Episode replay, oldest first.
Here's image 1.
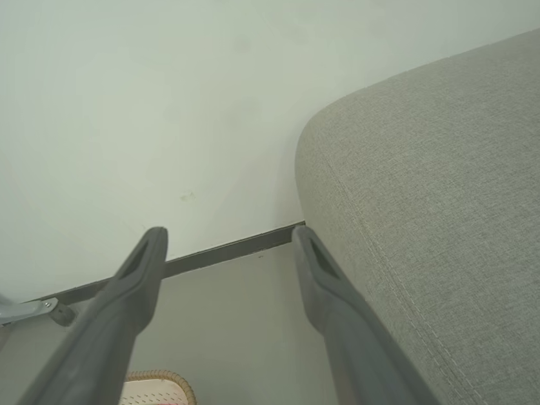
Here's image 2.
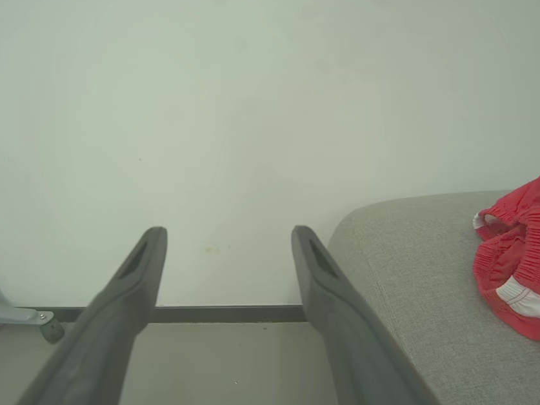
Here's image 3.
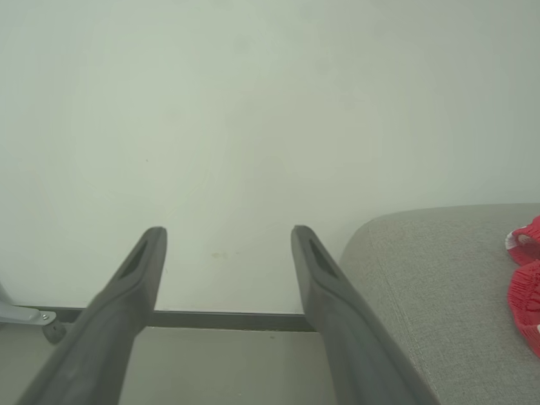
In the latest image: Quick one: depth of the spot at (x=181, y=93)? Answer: 525 mm
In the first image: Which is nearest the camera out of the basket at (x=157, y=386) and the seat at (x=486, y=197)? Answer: The seat
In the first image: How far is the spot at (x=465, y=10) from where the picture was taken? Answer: 514 mm
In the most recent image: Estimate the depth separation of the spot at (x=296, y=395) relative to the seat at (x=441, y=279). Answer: 222 mm
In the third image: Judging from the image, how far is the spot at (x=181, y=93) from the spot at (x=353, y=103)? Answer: 275 mm
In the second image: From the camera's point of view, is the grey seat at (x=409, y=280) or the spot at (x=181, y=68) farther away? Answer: The spot at (x=181, y=68)
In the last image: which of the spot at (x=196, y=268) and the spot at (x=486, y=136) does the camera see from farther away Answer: The spot at (x=196, y=268)
